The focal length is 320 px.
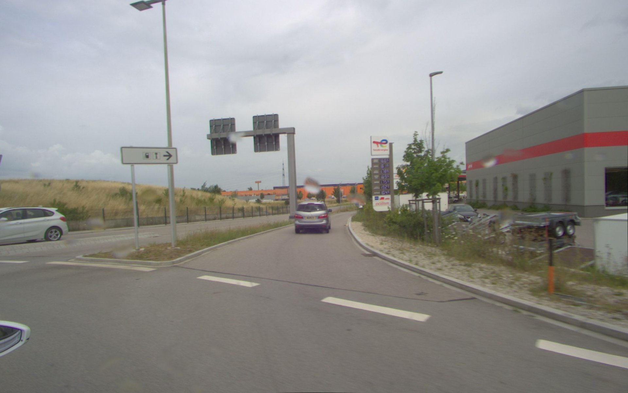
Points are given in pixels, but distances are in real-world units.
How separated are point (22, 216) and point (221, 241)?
9.11 m

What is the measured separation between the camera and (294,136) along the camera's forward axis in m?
26.6

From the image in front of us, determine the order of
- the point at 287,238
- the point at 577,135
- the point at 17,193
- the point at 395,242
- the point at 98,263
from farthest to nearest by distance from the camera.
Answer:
1. the point at 17,193
2. the point at 577,135
3. the point at 287,238
4. the point at 395,242
5. the point at 98,263

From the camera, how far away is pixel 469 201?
4726 cm

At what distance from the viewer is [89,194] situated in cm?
3524

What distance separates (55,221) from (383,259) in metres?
14.4

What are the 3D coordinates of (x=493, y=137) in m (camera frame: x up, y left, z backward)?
(7.52, -21.43, -38.40)

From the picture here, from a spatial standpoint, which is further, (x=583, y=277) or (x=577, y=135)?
(x=577, y=135)

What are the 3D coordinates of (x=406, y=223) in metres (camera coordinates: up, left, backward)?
(-0.98, -4.56, -15.90)

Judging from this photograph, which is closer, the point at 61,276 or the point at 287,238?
the point at 61,276

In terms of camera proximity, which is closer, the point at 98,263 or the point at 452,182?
the point at 98,263

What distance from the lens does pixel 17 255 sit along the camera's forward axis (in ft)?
33.7

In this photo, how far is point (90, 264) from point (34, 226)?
28.2 feet

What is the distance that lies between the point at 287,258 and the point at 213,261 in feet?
6.31

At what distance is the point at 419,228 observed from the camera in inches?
625

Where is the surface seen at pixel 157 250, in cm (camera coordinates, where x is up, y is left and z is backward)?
(-132, 452, -922)

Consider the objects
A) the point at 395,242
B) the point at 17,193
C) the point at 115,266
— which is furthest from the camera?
the point at 17,193

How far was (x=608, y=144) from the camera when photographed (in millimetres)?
23075

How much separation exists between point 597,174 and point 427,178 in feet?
61.5

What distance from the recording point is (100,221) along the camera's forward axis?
24.8m

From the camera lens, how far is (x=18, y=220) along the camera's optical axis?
13324 millimetres

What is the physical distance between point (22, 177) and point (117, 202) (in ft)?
67.7

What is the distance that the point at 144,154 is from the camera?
30.8 ft
